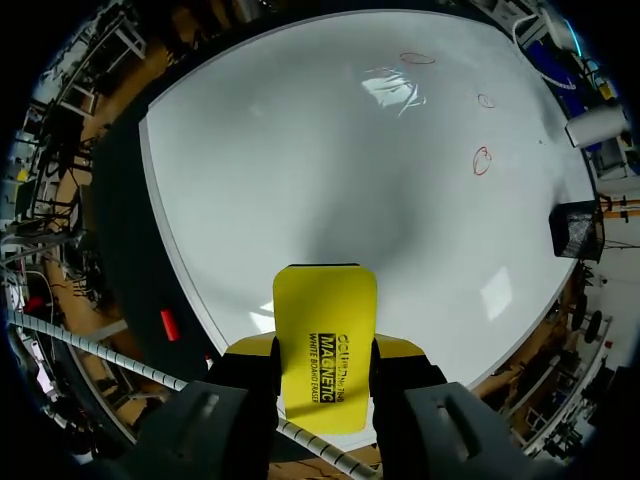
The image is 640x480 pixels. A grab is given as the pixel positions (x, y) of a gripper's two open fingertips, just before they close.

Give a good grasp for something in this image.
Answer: [[164, 302], [179, 343]]

